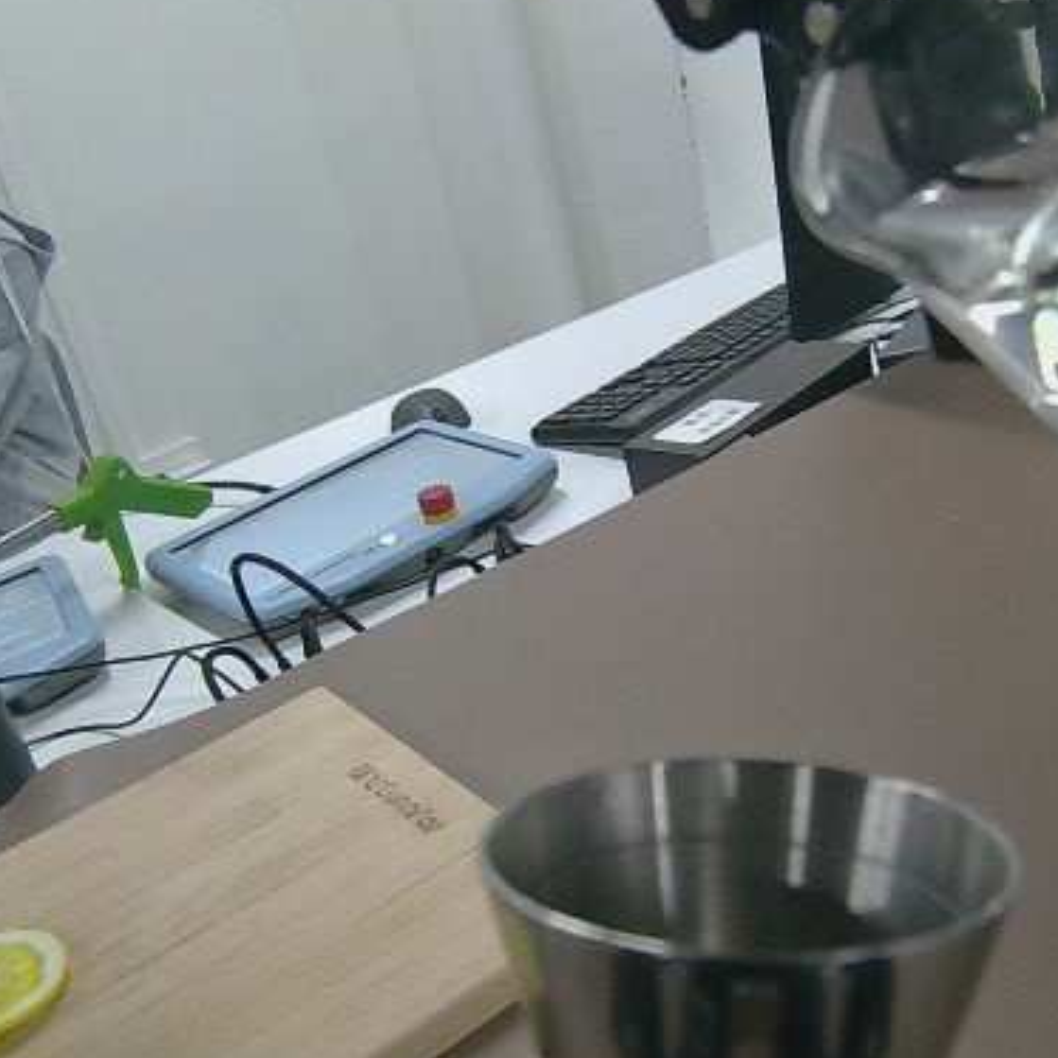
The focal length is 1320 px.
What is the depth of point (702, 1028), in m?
0.100
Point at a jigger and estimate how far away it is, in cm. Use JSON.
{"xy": [747, 974], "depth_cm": 9.7}
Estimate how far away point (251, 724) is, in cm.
62.3
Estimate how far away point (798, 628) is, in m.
0.630
